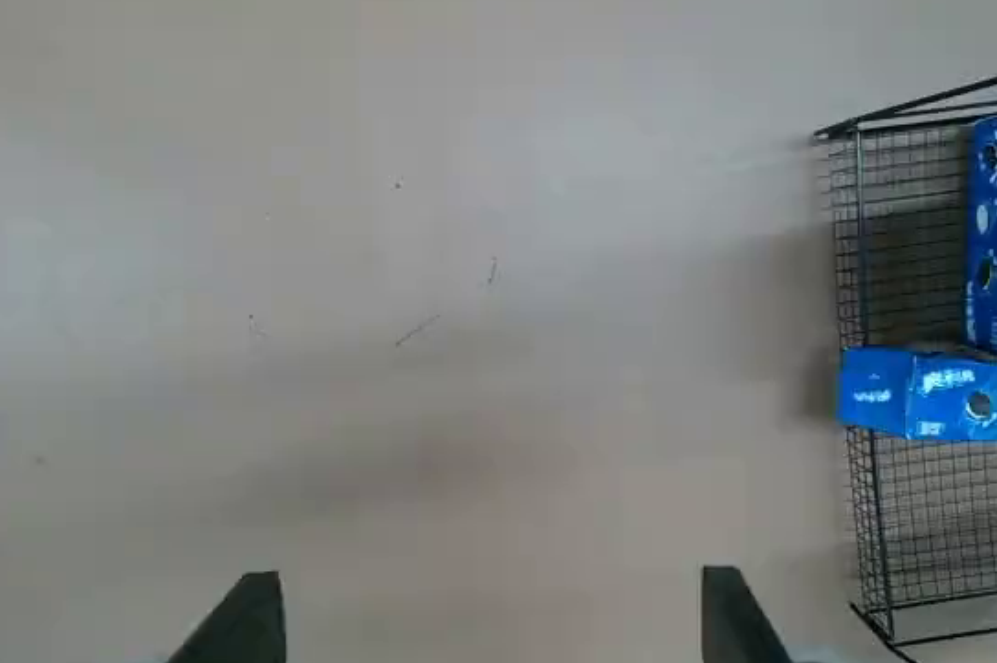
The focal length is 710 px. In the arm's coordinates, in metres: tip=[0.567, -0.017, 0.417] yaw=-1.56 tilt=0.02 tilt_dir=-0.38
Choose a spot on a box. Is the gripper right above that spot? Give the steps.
Box: pixel (908, 394)
Spot straight below the gripper: (524, 345)
Gap right in the picture ≈ 0.247 m
Gap up in the picture ≈ -0.019 m
Picture right, in the arm's axes = (cos(yaw), sin(yaw)) = (cos(-1.56), sin(-1.56)) = (0.011, -1.000)
Picture up, in the arm's axes = (-sin(yaw), cos(yaw)) = (1.000, 0.011)
Move = gap right × picture right + gap up × picture up = 0.247 × (0.011, -1.000) + (-0.019) × (1.000, 0.011) = (-0.016, -0.247) m
Goal = tip + move = (0.567, -0.017) + (-0.016, -0.247) = (0.551, -0.264) m
Length of the move = √((-0.016)² + (-0.247)²) = 0.248 m
Lined up (within 0.02 m)? 0.248 ≥ 0.02, so no
